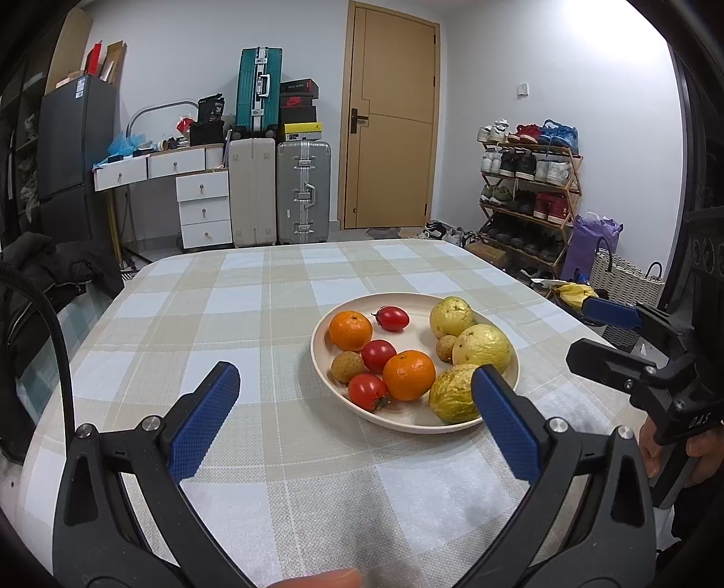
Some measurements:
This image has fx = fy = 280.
what depth is the spot at (x=452, y=83) at
Tell me briefly. The spot at (x=452, y=83) has a depth from the camera of 2.62 m.
what's the real distance the spot at (x=483, y=405) to the spot at (x=447, y=144)
Tell me briefly. Going straight from the spot at (x=483, y=405) to the spot at (x=447, y=144) covers 3.52 m.
the depth at the spot at (x=447, y=144)? Tell me briefly. The spot at (x=447, y=144) is at a depth of 2.96 m.
How far is the spot at (x=406, y=382) from me, looking through this camera? Tell me briefly. In camera coordinates, the spot at (x=406, y=382) has a depth of 0.21 m.
Is it the case that the spot at (x=392, y=317) lies farther from the camera than the spot at (x=451, y=386)? yep
How far is the spot at (x=483, y=405) from me, looking through this camera? Tell me briefly. Looking through the camera, the spot at (x=483, y=405) is about 0.09 m away.
Give me the depth of the spot at (x=237, y=71). Tell me briefly. From the lens, the spot at (x=237, y=71) is about 1.85 m away.
